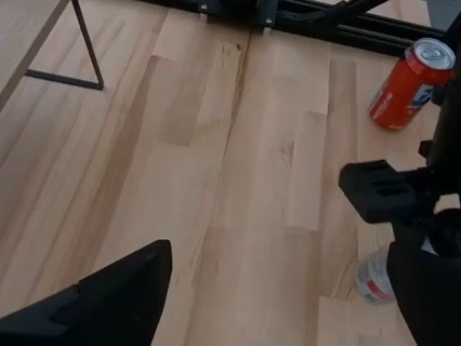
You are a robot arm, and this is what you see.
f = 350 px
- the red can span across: 0.06 meters
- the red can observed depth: 0.43 meters
